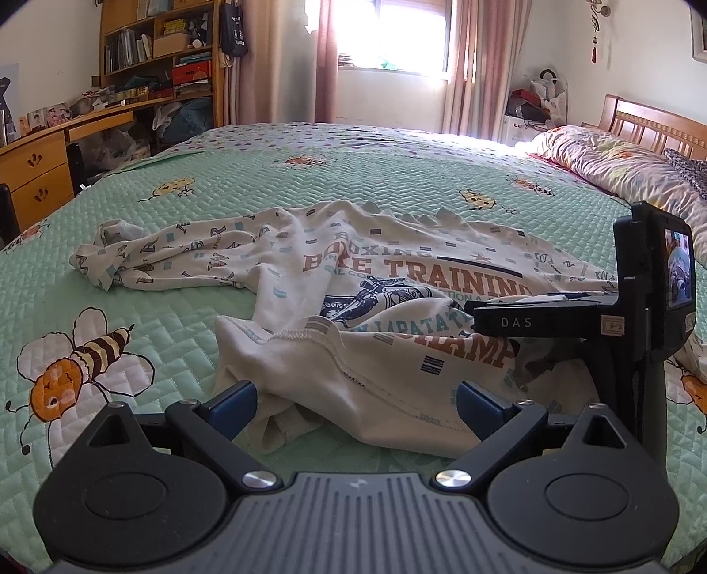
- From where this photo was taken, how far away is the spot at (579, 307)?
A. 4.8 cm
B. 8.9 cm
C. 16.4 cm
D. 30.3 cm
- C
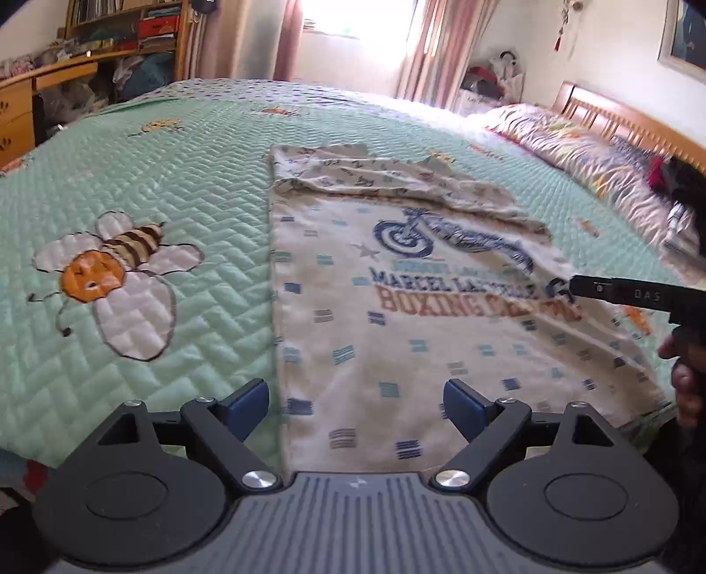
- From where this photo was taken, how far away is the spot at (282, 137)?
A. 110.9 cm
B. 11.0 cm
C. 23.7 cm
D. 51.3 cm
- D
